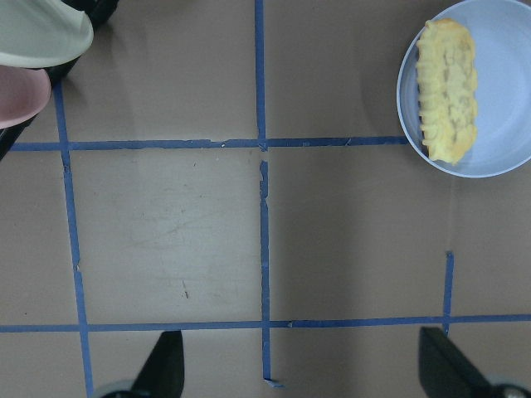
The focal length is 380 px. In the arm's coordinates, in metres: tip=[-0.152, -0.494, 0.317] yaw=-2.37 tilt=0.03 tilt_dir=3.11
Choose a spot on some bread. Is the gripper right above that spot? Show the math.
Bread: at (446, 79)
Where the gripper would land: (273, 211)
Offset right in the picture ≈ 0.190 m
Offset up in the picture ≈ 0.150 m
Picture right, in the arm's axes = (cos(yaw), sin(yaw)) = (cos(-2.37), sin(-2.37)) = (-0.717, -0.697)
Picture up, in the arm's axes = (-sin(yaw), cos(yaw)) = (0.697, -0.717)
Move = offset right × picture right + offset up × picture up = 0.190 × (-0.717, -0.697) + 0.150 × (0.697, -0.717) = (-0.032, -0.240) m
Target = tip + move = (-0.152, -0.494) + (-0.032, -0.240) = (-0.184, -0.734) m
Length of the move = √((-0.032)² + (-0.240)²) = 0.242 m
Lined up (within 0.02 m)? 0.242 ≥ 0.02, so no
